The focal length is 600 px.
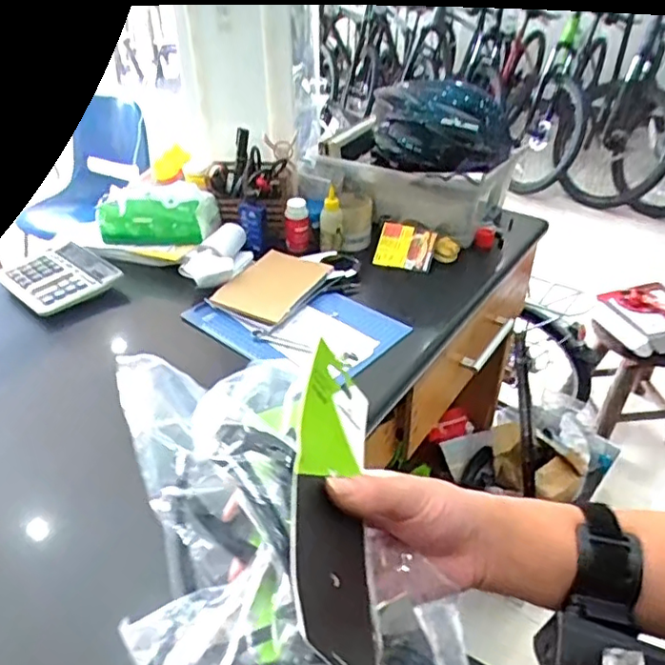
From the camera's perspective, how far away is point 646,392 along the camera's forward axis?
215.0 cm

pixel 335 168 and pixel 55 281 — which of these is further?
pixel 335 168

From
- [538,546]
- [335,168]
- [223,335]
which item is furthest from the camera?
[335,168]

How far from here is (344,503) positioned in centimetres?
30.5

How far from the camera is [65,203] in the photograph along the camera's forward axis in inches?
101.22

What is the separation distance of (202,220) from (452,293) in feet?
1.604

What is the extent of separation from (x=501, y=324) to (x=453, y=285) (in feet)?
0.558

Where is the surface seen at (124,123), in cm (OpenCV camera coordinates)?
(-82.7, -83.1, 236.6)

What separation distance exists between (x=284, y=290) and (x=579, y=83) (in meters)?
1.887

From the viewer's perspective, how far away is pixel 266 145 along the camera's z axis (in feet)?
3.781

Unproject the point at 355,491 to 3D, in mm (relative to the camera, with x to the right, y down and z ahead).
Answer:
(12, 82, 309)

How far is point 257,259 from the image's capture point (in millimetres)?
1178

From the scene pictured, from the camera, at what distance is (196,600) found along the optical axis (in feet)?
0.947

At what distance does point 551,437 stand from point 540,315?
0.345 meters

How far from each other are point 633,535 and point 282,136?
3.188 feet

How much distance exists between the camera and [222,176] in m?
1.116

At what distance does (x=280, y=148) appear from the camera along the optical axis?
1.151 meters

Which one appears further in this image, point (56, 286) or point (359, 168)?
point (359, 168)

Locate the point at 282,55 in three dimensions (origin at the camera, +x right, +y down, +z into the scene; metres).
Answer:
(-0.090, -0.499, 1.073)

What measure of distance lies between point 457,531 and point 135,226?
927 millimetres

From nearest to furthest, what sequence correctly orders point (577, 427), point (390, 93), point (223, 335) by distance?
point (223, 335) → point (390, 93) → point (577, 427)

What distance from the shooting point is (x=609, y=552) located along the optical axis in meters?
0.351
